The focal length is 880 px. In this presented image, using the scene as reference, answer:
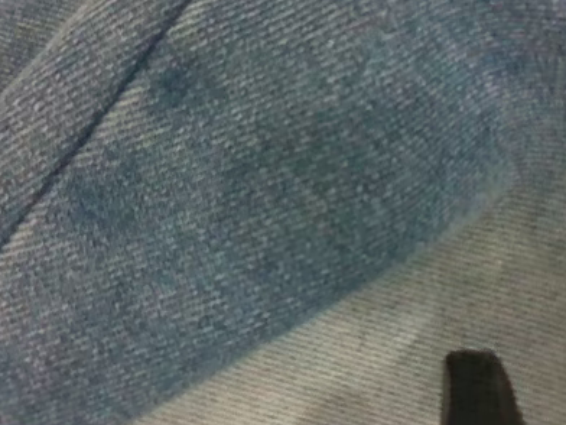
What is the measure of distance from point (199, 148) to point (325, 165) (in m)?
0.02

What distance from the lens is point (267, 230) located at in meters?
0.13

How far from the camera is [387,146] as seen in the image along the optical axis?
12.4 cm

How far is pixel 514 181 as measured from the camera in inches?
5.17

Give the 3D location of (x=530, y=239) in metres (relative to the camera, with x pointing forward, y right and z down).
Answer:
(0.132, 0.037, 0.004)

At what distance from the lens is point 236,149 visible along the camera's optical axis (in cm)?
12.6

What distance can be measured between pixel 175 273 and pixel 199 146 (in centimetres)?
1.9

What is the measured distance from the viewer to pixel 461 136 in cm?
12.6

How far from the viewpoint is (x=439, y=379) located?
0.13 meters

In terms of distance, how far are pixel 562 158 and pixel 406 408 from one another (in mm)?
44

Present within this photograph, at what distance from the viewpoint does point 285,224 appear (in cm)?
12.8

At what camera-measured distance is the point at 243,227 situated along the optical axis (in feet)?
0.42

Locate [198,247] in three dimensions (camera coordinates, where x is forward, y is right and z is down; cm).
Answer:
(12.8, -1.2, 0.5)
